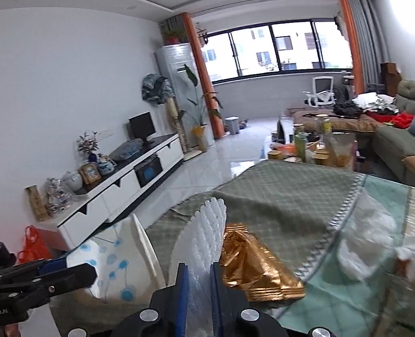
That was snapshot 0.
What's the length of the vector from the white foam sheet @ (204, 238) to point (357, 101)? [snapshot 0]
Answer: Approximately 2.99 meters.
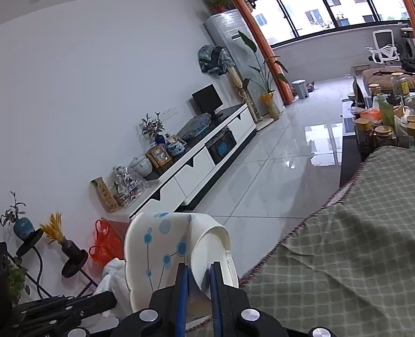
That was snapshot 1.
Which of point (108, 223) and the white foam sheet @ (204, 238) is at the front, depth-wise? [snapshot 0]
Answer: That's the white foam sheet @ (204, 238).
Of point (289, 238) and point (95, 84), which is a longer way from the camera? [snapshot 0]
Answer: The farther one is point (95, 84).
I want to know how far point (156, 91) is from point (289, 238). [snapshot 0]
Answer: I'd say 3.06 meters.
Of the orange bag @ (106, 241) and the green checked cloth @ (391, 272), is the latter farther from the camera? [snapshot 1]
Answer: Nope.
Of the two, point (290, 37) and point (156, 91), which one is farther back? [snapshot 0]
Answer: Point (290, 37) is farther.
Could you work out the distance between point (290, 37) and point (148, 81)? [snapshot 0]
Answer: About 3.01 meters apart.
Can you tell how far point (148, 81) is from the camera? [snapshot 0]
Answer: 2.96 meters, roughly.
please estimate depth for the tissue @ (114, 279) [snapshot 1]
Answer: Roughly 0.19 meters.
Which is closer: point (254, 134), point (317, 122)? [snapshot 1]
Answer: Point (317, 122), it seems.
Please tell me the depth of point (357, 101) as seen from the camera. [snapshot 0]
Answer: I'd say 2.34 meters.
